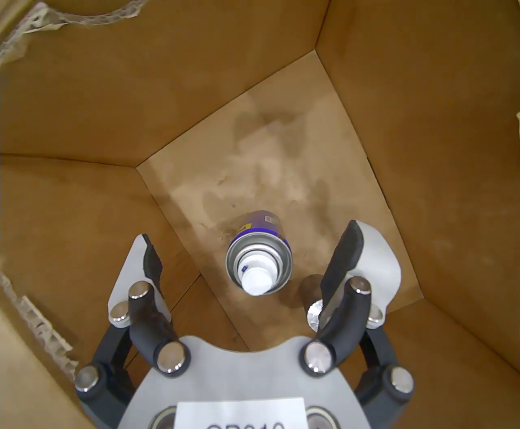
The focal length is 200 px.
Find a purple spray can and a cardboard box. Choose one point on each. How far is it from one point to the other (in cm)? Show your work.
Purple spray can: at (260, 248), depth: about 11.7 cm
Cardboard box: at (81, 101), depth: about 10.1 cm
Difference in the image plane: about 12.8 cm
Depth difference = 11.7 - 10.1 = 1.6 cm
Distance = sqrt(difference in the image plane^2 + depth difference^2) = sqrt(12.8^2 + 1.6^2) = 12.9 cm
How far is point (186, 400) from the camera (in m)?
0.05
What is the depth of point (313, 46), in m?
0.17
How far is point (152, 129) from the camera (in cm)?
16.9
